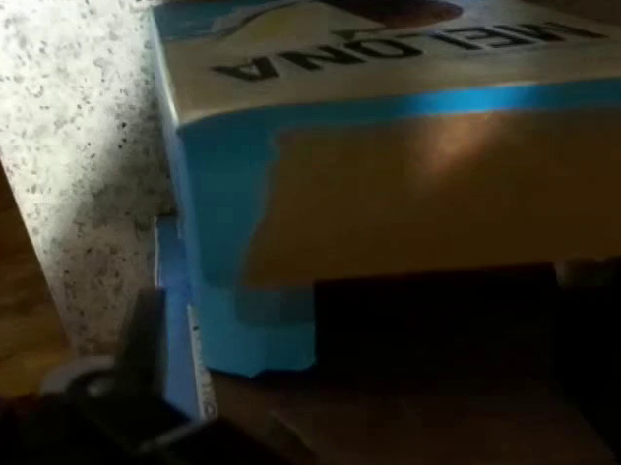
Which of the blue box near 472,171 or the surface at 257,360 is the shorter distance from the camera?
The blue box near 472,171

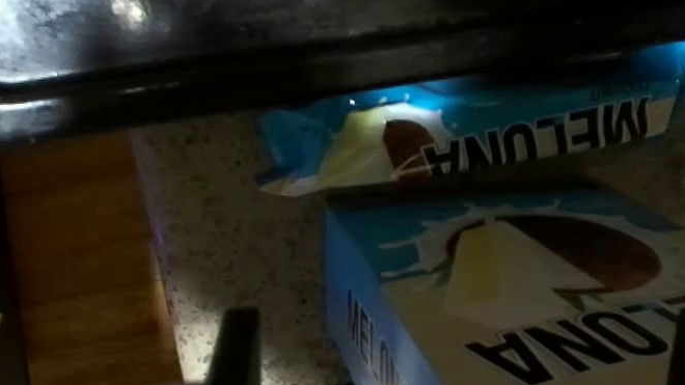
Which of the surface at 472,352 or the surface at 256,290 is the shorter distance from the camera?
The surface at 472,352

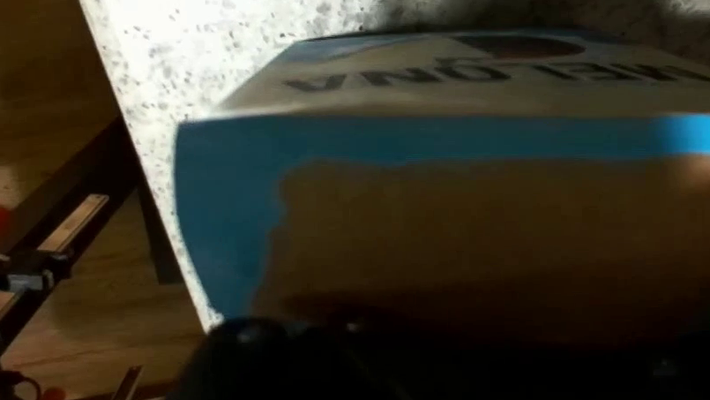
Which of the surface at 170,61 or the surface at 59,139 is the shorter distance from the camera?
The surface at 170,61

